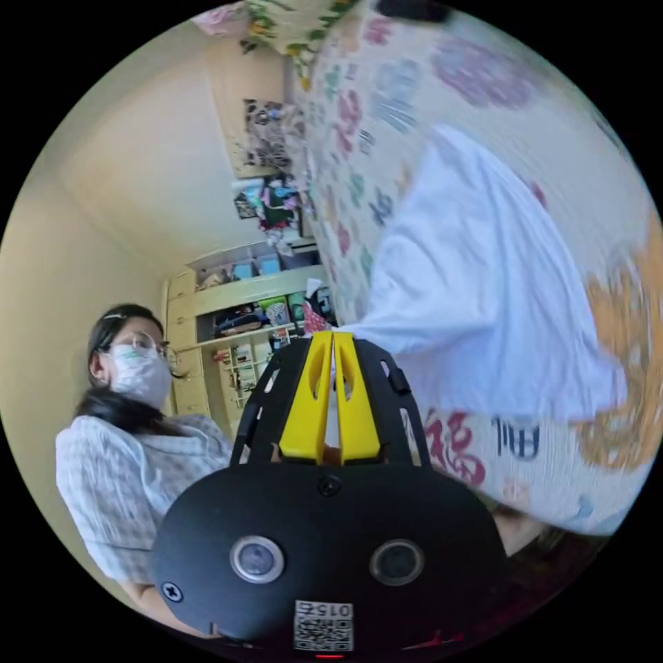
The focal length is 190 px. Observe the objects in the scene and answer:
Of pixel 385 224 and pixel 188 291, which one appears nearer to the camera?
pixel 385 224

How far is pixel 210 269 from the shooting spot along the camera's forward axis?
2453 mm

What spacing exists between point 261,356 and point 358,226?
262.1 centimetres

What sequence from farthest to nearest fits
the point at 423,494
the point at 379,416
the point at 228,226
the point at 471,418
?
the point at 228,226 → the point at 471,418 → the point at 379,416 → the point at 423,494

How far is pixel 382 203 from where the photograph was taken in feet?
0.94

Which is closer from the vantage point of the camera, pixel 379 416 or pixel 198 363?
pixel 379 416

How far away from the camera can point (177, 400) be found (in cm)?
220.5

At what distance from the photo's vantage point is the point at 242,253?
2335 mm

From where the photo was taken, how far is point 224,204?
1.62 m

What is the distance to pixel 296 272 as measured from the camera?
2.50m

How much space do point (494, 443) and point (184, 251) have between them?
3.10m

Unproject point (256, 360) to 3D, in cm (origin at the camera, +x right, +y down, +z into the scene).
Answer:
(-112.9, 33.0, 271.1)

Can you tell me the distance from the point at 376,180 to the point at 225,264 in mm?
2853

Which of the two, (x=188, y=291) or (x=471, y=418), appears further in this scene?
(x=188, y=291)

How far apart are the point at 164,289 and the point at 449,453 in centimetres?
362.9

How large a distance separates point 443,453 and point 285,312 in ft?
7.75

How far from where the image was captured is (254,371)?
2.64 meters

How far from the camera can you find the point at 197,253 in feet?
6.93

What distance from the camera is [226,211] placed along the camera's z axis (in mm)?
1719

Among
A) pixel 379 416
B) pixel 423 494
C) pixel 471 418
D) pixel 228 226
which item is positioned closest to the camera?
pixel 423 494

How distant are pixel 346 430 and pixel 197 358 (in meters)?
2.89

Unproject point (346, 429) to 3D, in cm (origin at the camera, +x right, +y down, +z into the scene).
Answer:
(0.5, 3.3, 6.5)

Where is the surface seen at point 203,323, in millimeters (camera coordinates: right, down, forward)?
(-1817, -194, 2363)
